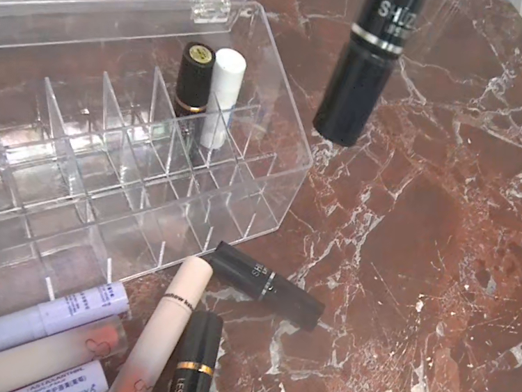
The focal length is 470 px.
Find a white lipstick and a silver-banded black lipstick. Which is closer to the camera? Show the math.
White lipstick: pixel (223, 96), depth ≈ 29.6 cm
Silver-banded black lipstick: pixel (363, 60), depth ≈ 16.8 cm
Comparison: 16.8 < 29.6
Closer: silver-banded black lipstick
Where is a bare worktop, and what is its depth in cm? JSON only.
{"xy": [492, 315], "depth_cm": 37.3}
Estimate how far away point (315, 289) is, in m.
0.32
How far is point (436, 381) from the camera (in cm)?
32.4
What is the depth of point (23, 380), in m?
0.22
